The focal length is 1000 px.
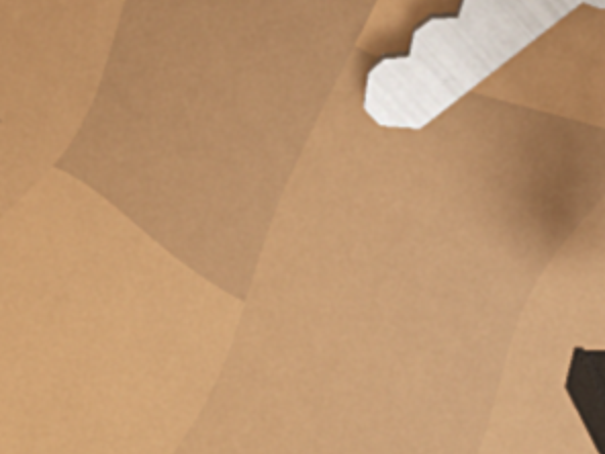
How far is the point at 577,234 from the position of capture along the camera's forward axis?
0.120m

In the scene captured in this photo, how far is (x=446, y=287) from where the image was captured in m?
0.125

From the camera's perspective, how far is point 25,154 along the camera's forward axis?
119mm

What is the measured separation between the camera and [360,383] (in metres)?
0.132

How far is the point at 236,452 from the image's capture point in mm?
138

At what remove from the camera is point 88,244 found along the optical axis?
124 mm

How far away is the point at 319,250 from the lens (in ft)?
0.404

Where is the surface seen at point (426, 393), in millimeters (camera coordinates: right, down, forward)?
(16, 21, 132)

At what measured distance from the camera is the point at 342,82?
0.113 m

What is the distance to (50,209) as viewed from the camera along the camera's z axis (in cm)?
12.2
